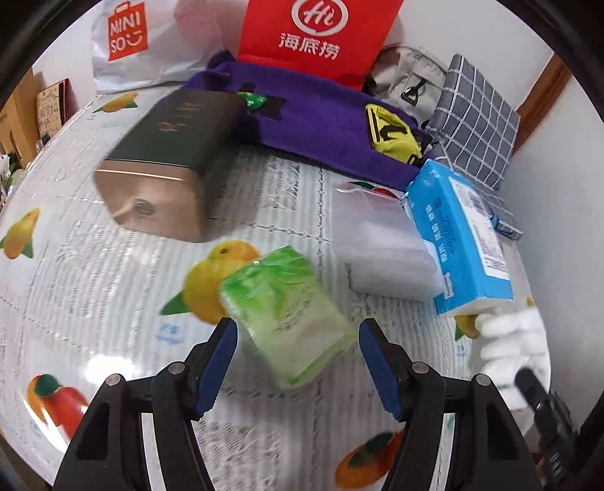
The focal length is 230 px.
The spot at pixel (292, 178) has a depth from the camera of 0.211 m.
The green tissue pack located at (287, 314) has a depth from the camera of 0.122 m.
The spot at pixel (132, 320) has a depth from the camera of 0.119 m.
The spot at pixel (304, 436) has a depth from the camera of 0.117 m.
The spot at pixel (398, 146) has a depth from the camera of 0.243 m.
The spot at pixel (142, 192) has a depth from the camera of 0.112 m.
